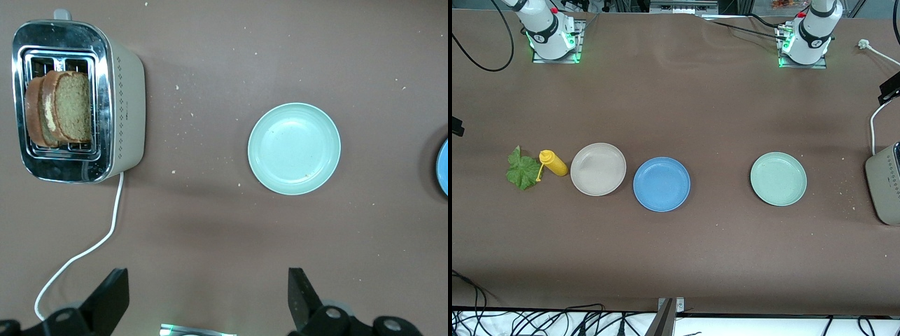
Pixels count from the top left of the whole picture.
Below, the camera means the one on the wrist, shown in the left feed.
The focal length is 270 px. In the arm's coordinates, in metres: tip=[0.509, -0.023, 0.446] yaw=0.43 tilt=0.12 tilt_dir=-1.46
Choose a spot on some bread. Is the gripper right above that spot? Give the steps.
Bread: at (66, 109)
Going straight down, the gripper lands at: (228, 158)
Error right in the image: about -0.230 m
Error up in the image: about 0.110 m
Image right, in the arm's axes = (cos(yaw), sin(yaw)) = (cos(0.43), sin(0.43)) = (0.909, 0.417)
Image up, in the arm's axes = (-sin(yaw), cos(yaw)) = (-0.417, 0.909)
Move = error right * image right + error up * image up = -0.230 * (0.909, 0.417) + 0.110 * (-0.417, 0.909) = (-0.255, 0.004) m
New position = tip + move = (0.509, -0.023) + (-0.255, 0.004) = (0.254, -0.019) m
Distance to move = sqrt((-0.255)^2 + 0.004^2) = 0.255 m
Lined up (within 0.02 m)? 0.255 >= 0.02, so no
